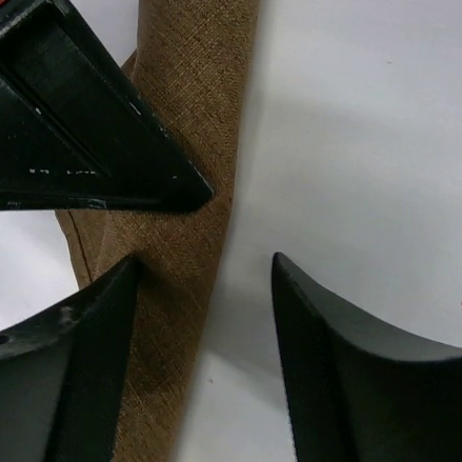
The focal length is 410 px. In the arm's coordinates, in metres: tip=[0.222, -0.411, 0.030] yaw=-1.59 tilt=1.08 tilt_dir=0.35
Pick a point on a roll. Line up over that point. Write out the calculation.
Roll: at (188, 94)
Where the gripper would land: (218, 261)
Offset right in the image ≈ 0.000 m
Offset up in the image ≈ 0.060 m
Image right, in the arm's axes = (cos(yaw), sin(yaw)) = (cos(-1.59), sin(-1.59)) = (-0.019, -1.000)
Image up, in the arm's axes = (-sin(yaw), cos(yaw)) = (1.000, -0.019)
Move = offset right × image right + offset up × image up = 0.000 × (-0.019, -1.000) + 0.060 × (1.000, -0.019) = (0.060, -0.001) m
New position = tip + move = (0.222, -0.411) + (0.060, -0.001) = (0.282, -0.412) m
Distance to move = √(0.060² + (-0.001)²) = 0.060 m
Lined up already (within 0.02 m)? 0.060 ≥ 0.02, so no
